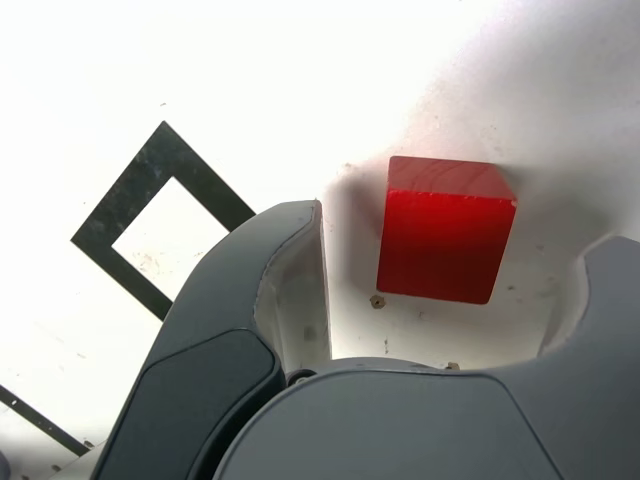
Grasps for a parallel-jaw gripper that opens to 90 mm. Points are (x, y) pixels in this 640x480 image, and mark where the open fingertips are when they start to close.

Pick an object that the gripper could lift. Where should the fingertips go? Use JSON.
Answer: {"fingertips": [[358, 208], [516, 223]]}

